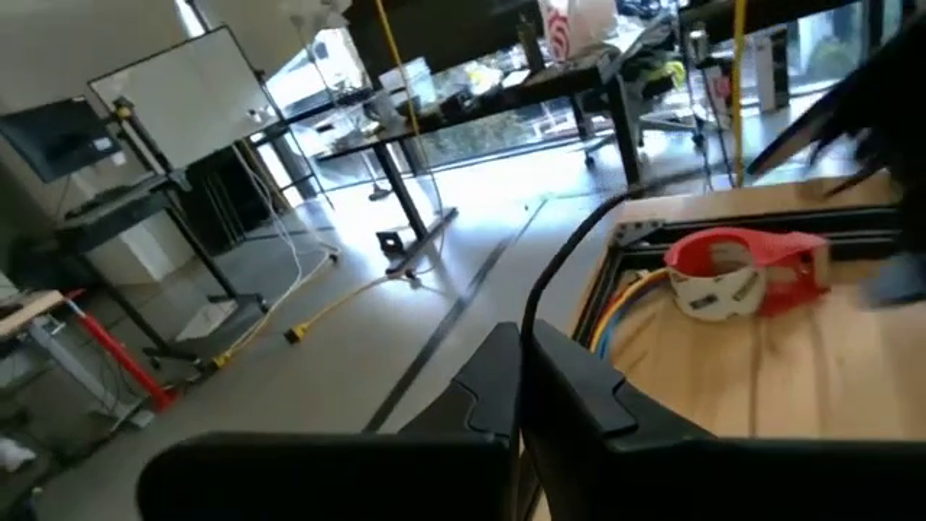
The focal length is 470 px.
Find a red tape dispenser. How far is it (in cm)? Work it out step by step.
Position in the image: (744, 272)
Edge pixels: (746, 229), (746, 314)
Span in pixels = 314 − 229 = 85 px
Actual span ≈ 8.3 cm
Distance = focal length × actual span ÷ span in pixels = 470 × 8.3 ÷ 85 = 45.9 cm
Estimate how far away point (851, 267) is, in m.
0.446
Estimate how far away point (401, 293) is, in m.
2.601
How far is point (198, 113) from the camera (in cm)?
363.3
